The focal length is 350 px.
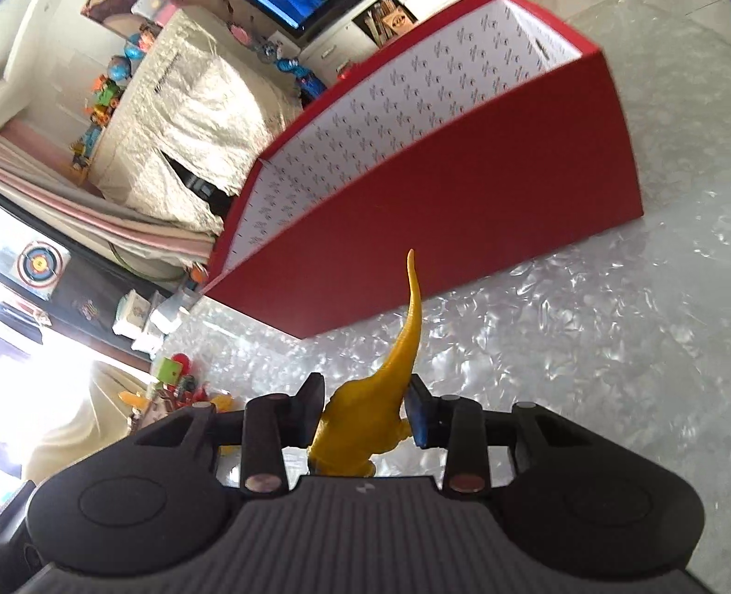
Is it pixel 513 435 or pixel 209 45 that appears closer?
pixel 513 435

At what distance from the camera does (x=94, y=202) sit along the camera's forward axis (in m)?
1.72

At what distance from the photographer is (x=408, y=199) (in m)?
0.15

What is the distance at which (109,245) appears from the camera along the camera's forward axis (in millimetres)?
1995

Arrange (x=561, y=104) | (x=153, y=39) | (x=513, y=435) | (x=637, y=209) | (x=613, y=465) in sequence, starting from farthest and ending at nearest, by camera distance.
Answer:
(x=153, y=39) > (x=637, y=209) > (x=561, y=104) > (x=513, y=435) > (x=613, y=465)

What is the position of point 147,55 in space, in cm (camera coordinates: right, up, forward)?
(-126.5, 141.2, 134.8)

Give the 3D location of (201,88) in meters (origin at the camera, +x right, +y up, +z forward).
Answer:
(-0.852, 1.089, 1.425)

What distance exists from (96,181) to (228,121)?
1268mm

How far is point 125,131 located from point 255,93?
979 millimetres

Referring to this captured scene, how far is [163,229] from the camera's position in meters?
1.95

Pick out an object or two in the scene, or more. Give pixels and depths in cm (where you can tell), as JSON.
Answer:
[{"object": "red box", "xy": [459, 197], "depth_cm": 15.1}, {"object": "dinosaur", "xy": [408, 332]}]

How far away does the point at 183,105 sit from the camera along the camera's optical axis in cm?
148.1

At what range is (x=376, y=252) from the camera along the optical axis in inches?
7.56

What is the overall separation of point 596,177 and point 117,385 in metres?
1.29

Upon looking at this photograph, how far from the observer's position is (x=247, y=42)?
1.38 meters

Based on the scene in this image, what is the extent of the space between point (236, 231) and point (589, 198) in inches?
10.50

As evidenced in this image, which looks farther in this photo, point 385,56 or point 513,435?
point 385,56

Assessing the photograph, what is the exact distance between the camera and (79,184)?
1.78m
